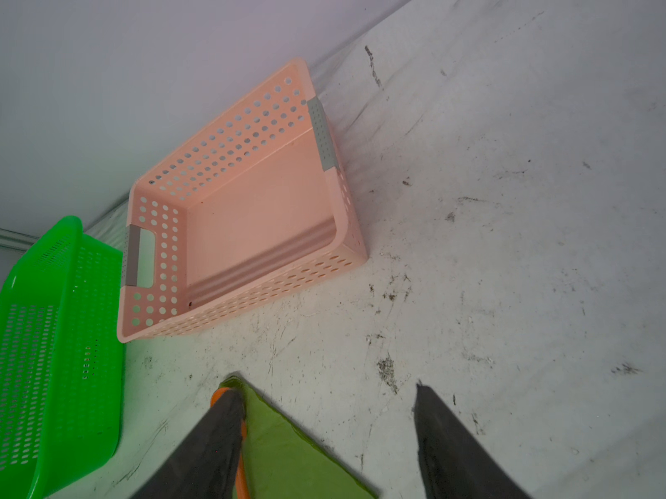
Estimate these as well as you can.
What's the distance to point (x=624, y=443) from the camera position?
about 18.0cm

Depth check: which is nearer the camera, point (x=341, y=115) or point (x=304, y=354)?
point (x=304, y=354)

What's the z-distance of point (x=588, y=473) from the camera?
about 18.3cm

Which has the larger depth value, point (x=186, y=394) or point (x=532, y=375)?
point (x=186, y=394)

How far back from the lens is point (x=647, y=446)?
about 17.5cm

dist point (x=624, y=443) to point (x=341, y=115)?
about 35.7cm

